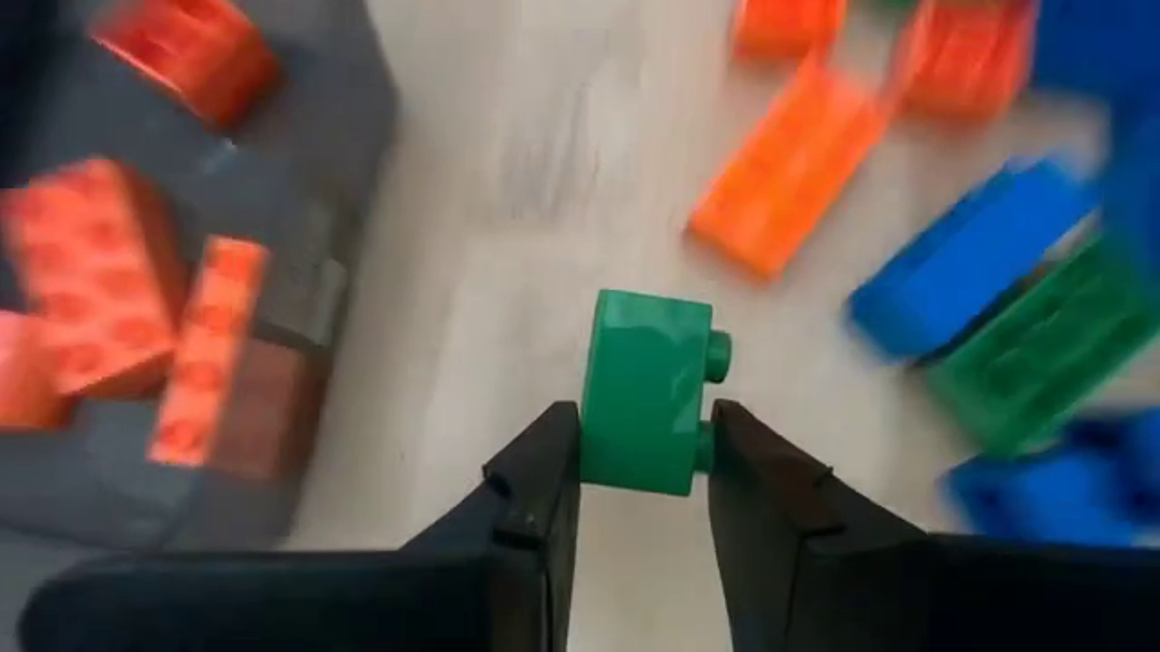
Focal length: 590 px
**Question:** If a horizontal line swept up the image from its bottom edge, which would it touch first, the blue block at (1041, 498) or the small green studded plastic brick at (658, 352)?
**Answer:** The blue block.

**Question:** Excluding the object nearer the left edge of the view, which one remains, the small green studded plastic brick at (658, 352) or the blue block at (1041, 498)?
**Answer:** The blue block.

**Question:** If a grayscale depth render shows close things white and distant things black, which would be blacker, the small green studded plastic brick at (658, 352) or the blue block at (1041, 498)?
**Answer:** The blue block.

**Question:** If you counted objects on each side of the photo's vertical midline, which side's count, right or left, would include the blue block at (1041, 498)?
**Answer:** Right.

